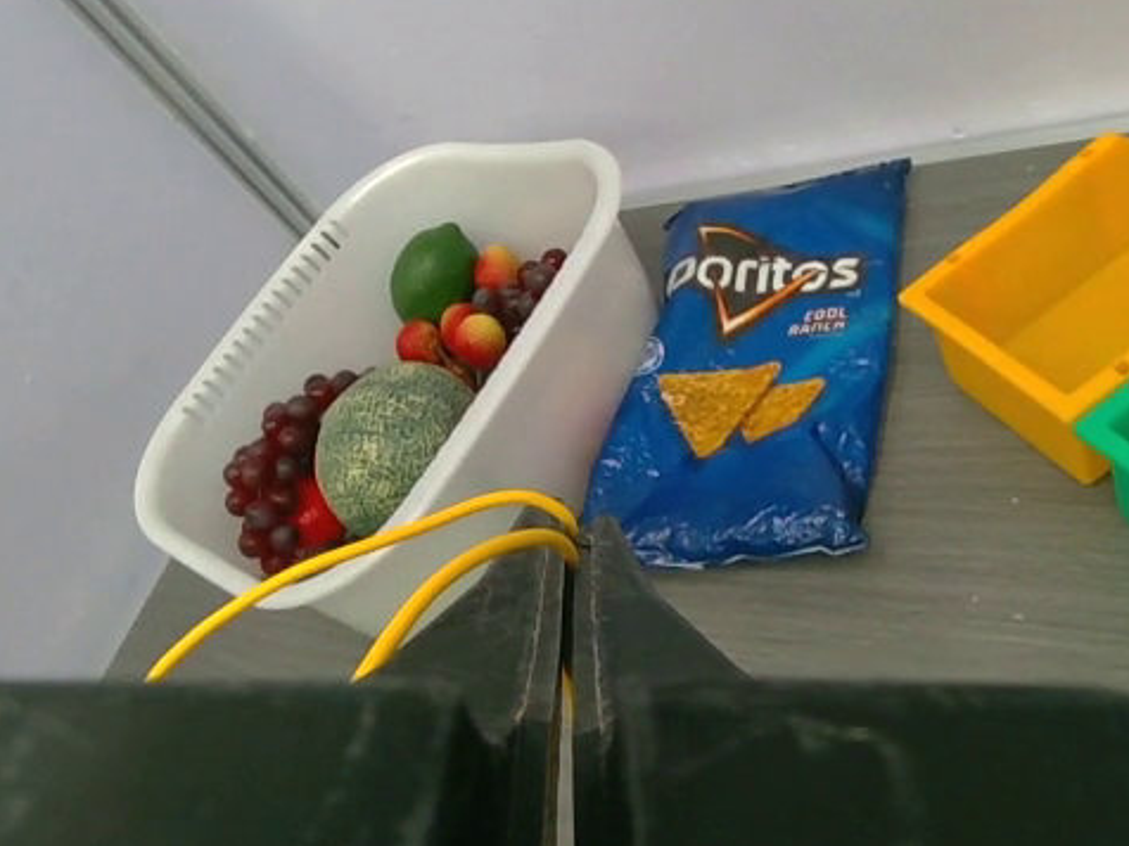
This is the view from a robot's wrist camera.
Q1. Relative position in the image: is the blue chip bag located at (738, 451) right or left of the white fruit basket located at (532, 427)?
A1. right

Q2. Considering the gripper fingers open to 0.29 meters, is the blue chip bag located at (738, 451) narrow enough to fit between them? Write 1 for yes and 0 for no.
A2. 1

